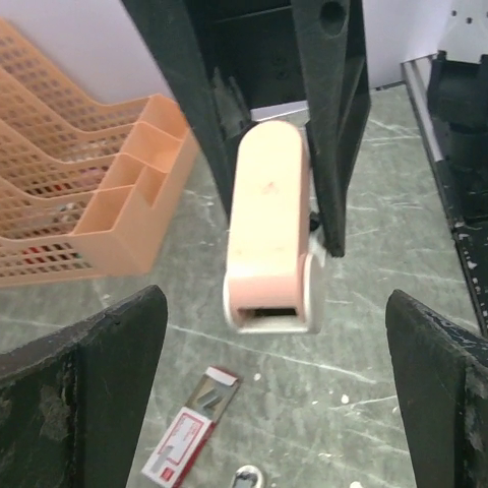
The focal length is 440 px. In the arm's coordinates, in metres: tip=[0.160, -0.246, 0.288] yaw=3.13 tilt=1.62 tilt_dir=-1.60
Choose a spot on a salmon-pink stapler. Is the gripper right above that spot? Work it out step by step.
Salmon-pink stapler: pixel (273, 273)
Spot straight below the gripper: (274, 298)
Gap right in the image ≈ 0.008 m
Gap up in the image ≈ -0.008 m, after correcting for the viewing angle (in raw pixels, the point is above the landing spot)
Image right, in the arm's axes = (cos(yaw), sin(yaw)) = (cos(3.13), sin(3.13)) = (-1.000, 0.012)
Image up, in the arm's axes = (-sin(yaw), cos(yaw)) = (-0.012, -1.000)
Move = gap right × image right + gap up × image up = 0.008 × (-1.000, 0.012) + (-0.008) × (-0.012, -1.000) = (-0.008, 0.008) m
Goal = tip + move = (0.160, -0.246) + (-0.008, 0.008) = (0.152, -0.238) m
Distance to move = √((-0.008)² + 0.008²) = 0.011 m
Lined up (within 0.02 m)? 0.011 < 0.02, so yes
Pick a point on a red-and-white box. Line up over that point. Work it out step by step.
Red-and-white box: pixel (190, 429)
Spot straight below the gripper: (274, 298)
Gap right in the image ≈ -0.179 m
Gap up in the image ≈ 0.064 m, after correcting for the viewing angle (in raw pixels, the point is below the landing spot)
Image right, in the arm's axes = (cos(yaw), sin(yaw)) = (cos(3.13), sin(3.13)) = (-1.000, 0.012)
Image up, in the arm's axes = (-sin(yaw), cos(yaw)) = (-0.012, -1.000)
Move = gap right × image right + gap up × image up = -0.179 × (-1.000, 0.012) + 0.064 × (-0.012, -1.000) = (0.178, -0.066) m
Goal = tip + move = (0.160, -0.246) + (0.178, -0.066) = (0.338, -0.312) m
Distance to move = √(0.178² + (-0.066)²) = 0.190 m
Lined up to begin with (within 0.02 m)? 0.190 ≥ 0.02, so no
